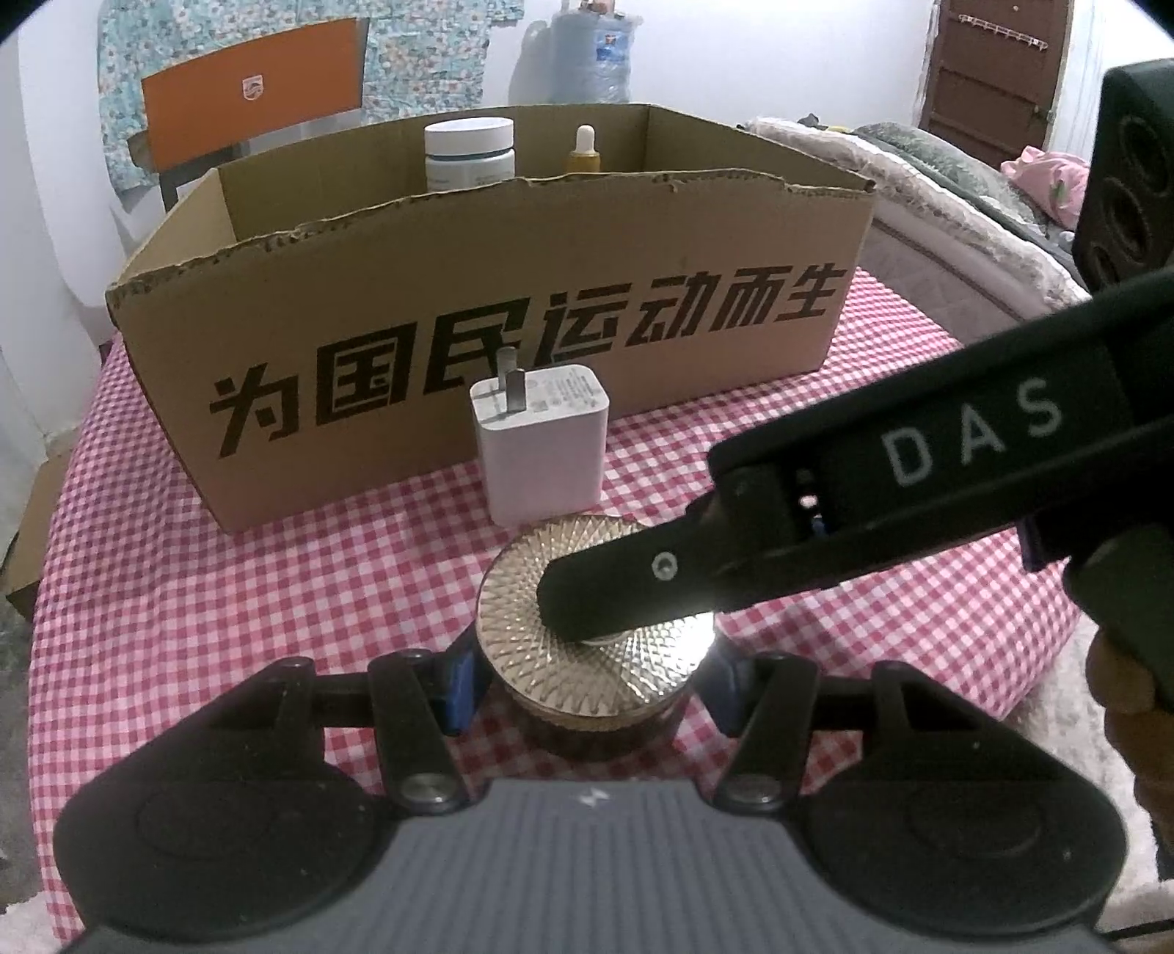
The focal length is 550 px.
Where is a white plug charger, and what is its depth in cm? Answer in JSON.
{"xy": [540, 448], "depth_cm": 17.9}
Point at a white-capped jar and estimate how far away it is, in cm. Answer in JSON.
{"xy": [470, 151], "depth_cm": 25.4}
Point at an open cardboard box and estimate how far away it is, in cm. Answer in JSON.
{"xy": [514, 323], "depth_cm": 18.4}
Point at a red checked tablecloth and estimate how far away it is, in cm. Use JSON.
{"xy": [221, 558], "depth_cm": 18.4}
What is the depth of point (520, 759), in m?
0.144
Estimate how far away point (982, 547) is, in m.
0.203
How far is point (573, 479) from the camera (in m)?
0.195
